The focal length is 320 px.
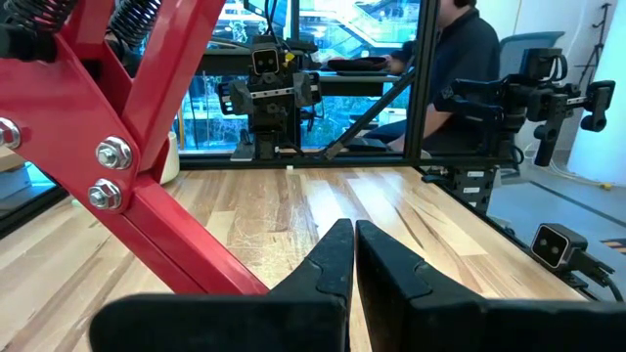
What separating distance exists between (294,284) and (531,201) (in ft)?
9.074

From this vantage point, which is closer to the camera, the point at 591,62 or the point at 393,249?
the point at 393,249

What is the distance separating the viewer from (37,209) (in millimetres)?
513

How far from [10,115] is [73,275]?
1.207 ft

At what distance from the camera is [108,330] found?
0.036 metres

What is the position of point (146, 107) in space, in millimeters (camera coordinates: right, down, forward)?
(-47, -20, 87)

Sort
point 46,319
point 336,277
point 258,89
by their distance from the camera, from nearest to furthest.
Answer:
point 336,277
point 46,319
point 258,89

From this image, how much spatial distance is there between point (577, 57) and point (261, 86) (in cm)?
379.5

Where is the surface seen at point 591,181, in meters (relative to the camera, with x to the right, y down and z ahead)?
(2.413, 0.020, 2.744)

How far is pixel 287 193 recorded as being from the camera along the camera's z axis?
61.7 cm

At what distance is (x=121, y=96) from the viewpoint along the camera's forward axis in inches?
3.68

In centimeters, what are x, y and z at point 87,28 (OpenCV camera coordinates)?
(-6.5, -4.3, 8.9)

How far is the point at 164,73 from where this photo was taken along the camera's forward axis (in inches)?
3.28

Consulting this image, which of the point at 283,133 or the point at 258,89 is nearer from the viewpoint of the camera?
the point at 258,89

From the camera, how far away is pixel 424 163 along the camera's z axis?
795 mm

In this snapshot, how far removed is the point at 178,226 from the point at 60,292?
359 mm

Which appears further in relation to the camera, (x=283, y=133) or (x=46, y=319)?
(x=283, y=133)

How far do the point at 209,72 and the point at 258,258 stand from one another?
799 mm

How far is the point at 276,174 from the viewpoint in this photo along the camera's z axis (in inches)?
27.98

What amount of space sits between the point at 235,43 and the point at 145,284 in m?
0.880

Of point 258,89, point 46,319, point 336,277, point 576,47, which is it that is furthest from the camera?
point 576,47

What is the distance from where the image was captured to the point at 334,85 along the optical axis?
105.4 centimetres

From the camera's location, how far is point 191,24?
8.0 cm
